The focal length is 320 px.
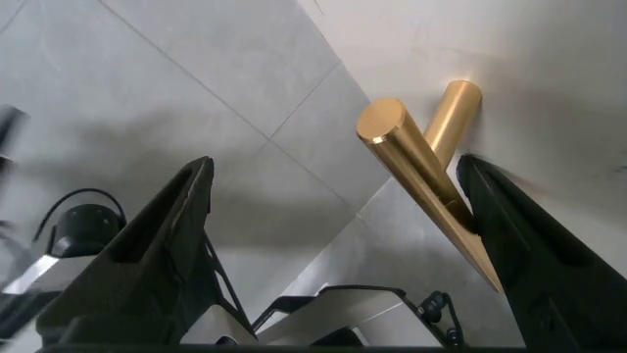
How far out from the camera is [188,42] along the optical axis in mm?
510

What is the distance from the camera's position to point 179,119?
55.8cm

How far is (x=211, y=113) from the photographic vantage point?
580 millimetres

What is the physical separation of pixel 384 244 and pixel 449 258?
0.168m

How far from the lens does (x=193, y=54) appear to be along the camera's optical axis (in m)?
0.522

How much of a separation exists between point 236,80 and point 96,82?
215 millimetres

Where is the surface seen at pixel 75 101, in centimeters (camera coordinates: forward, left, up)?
(49.0, 36.5, 11.4)

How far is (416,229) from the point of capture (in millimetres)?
810

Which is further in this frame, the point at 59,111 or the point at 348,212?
the point at 348,212

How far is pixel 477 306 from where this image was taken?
26.17 inches

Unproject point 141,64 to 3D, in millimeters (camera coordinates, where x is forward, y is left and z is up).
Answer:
(499, 268, 174)

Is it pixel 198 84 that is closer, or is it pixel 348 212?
pixel 198 84

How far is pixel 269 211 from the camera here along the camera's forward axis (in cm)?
78.6

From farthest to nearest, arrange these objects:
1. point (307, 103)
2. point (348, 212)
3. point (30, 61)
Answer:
1. point (348, 212)
2. point (307, 103)
3. point (30, 61)

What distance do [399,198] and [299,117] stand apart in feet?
1.286

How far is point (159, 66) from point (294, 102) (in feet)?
0.824

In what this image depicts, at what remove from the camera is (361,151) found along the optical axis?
80.0 centimetres
